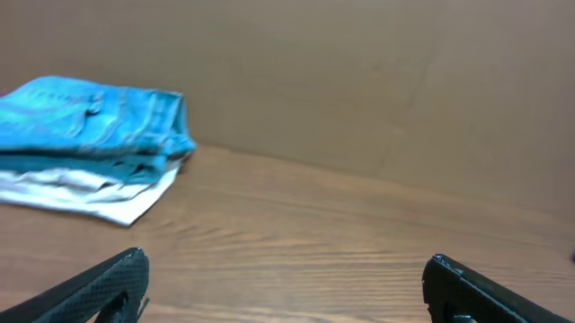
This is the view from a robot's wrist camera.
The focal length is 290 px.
In 3D, how far are the fingertips from the jeans at pixel (106, 130) in centimetres? Just the number. -> 41.4
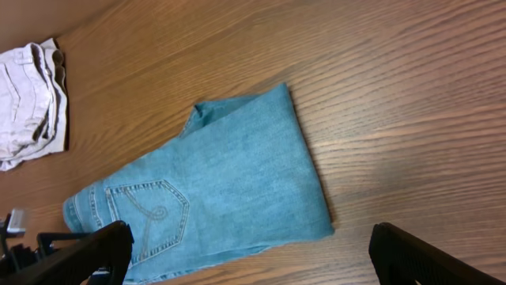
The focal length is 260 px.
In 3D, how far are the fingertips from the jeans at pixel (217, 199) in centimetres? Just the number. -> 28.4
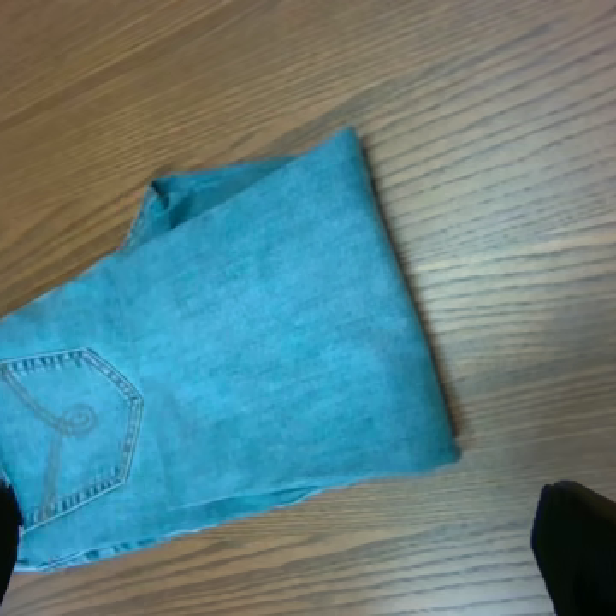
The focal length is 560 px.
In 3D, how far are the fingertips from the jeans at pixel (206, 385) in centimetres? Just the number. -> 27.7
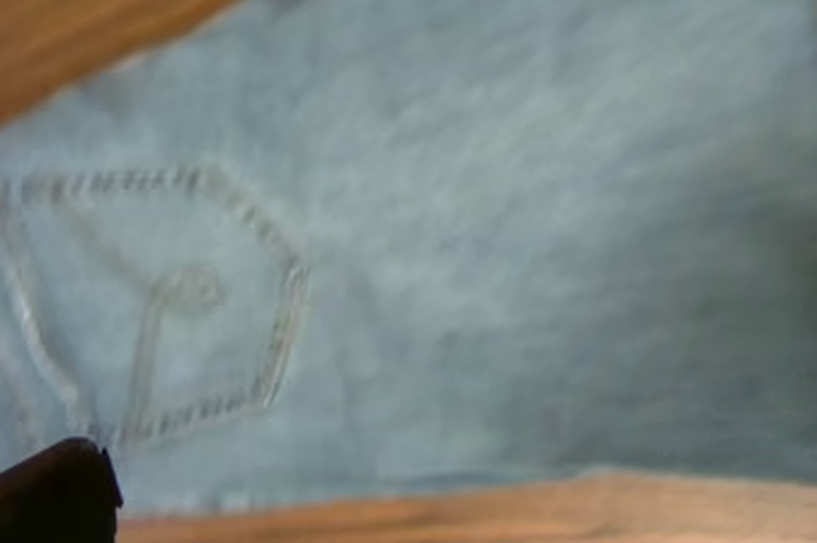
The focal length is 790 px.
In 3D, how far are the fingertips from the jeans at pixel (430, 238) in centimetres? Just the number. -> 18.9
